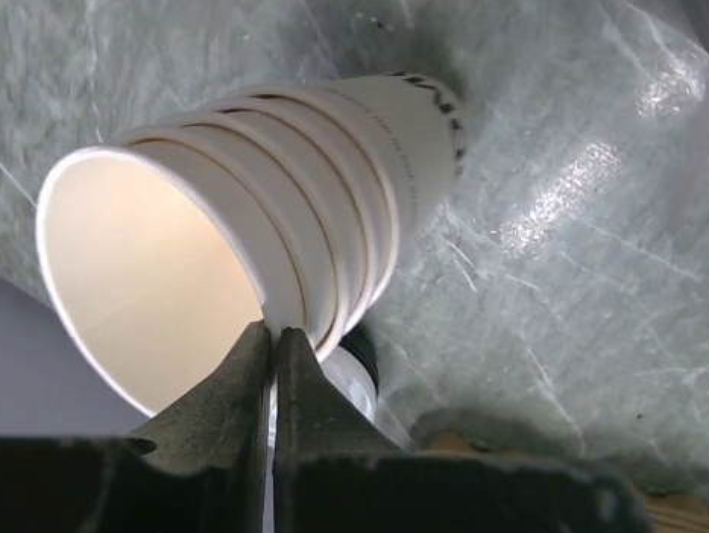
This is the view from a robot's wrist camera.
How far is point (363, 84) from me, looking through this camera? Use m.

approx. 0.237 metres

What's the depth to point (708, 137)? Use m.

approx. 0.287 metres

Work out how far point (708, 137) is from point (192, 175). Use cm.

approx. 25.4 centimetres

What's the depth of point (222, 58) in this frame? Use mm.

approx. 313 millimetres

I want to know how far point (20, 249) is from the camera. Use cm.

approx. 41.4 centimetres

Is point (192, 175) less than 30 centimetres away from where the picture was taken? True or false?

true

